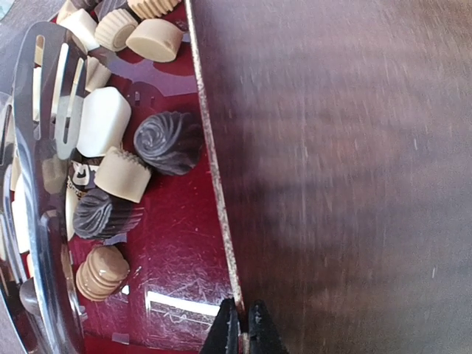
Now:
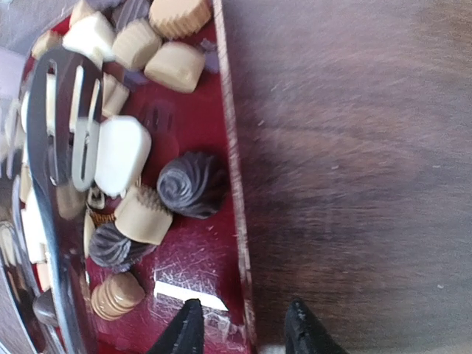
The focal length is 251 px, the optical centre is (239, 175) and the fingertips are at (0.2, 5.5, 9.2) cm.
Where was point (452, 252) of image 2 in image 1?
[441, 234]
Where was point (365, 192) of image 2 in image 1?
[339, 176]
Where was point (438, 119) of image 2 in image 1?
[413, 97]
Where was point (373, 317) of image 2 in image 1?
[364, 310]
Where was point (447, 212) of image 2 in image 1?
[431, 192]
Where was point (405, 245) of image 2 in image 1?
[390, 229]
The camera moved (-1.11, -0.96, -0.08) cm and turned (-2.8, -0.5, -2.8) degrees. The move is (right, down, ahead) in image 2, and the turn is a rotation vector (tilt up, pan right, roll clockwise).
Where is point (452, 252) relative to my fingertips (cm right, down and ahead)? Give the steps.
In image 1: (441, 234)
Lens distortion: too large to triangulate
Estimated depth ≈ 8.1 cm
Right of the camera ≈ 9.6 cm
Down from the camera ≈ 3.5 cm
From the fingertips = (right, down, depth) - fingertips = (9.6, 3.5, 8.1) - (0.2, 5.5, 9.2) = (9.4, -2.0, -1.1) cm
Between the fingers? no
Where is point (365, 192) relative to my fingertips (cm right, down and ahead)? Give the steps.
In image 1: (339, 176)
Lens distortion: too large to triangulate
Estimated depth ≈ 9.4 cm
Right of the camera ≈ 5.2 cm
Down from the camera ≈ 0.7 cm
From the fingertips = (right, down, depth) - fingertips = (5.2, 0.7, 9.4) - (0.2, 5.5, 9.2) = (5.0, -4.8, 0.2) cm
Between the fingers? no
